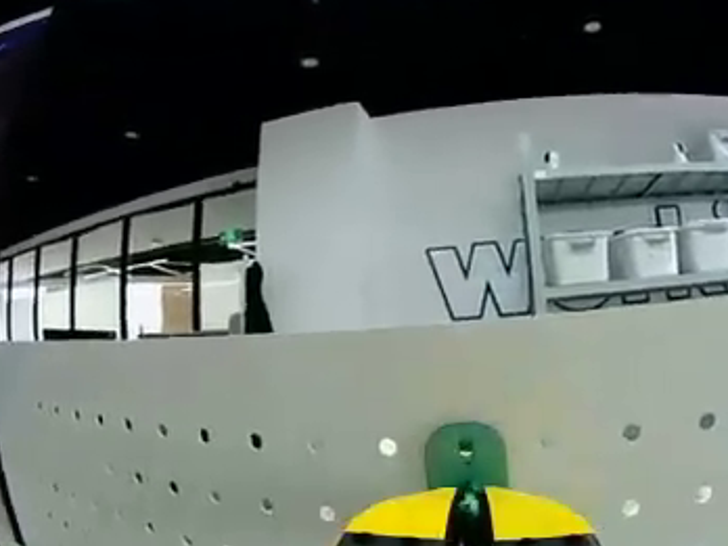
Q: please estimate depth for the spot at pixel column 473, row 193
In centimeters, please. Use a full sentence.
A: Measured from the camera, the spot at pixel column 473, row 193 is 254.9 cm away.
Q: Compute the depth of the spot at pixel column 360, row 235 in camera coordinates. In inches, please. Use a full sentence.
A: From the viewpoint of this photo, the spot at pixel column 360, row 235 is 103.0 in away.
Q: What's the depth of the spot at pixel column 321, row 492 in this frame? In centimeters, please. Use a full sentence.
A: Along the camera's viewing axis, the spot at pixel column 321, row 492 is 13.9 cm out.
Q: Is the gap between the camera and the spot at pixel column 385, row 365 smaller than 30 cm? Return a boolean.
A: true
